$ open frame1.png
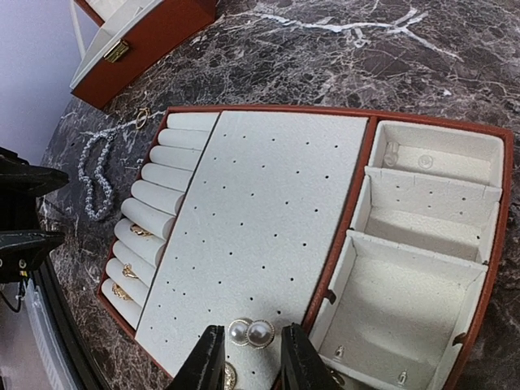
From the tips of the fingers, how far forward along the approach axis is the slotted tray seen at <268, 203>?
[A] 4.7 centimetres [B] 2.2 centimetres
A
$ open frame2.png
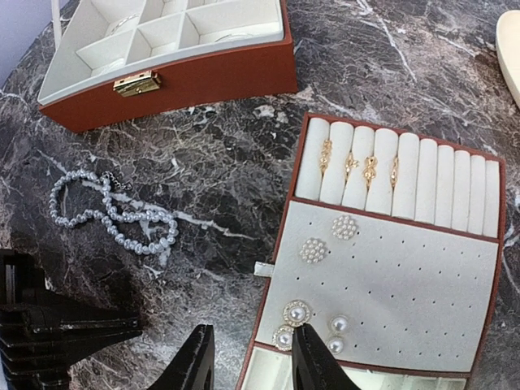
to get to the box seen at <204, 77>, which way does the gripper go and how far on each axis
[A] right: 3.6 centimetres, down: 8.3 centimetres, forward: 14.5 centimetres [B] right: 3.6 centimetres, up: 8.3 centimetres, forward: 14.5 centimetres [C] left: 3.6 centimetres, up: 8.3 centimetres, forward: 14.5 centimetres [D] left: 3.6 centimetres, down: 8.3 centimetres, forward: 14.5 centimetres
C
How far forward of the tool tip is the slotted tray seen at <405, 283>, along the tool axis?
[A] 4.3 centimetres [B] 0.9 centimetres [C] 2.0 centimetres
A
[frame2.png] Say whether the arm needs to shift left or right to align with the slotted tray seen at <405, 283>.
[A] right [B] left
A
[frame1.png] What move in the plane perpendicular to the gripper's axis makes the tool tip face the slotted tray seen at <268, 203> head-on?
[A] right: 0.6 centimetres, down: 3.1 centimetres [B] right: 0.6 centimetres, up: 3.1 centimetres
B
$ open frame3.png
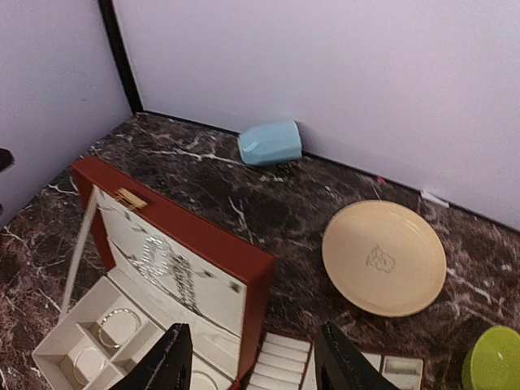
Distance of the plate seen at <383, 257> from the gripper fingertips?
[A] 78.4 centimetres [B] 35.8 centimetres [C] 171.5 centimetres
B
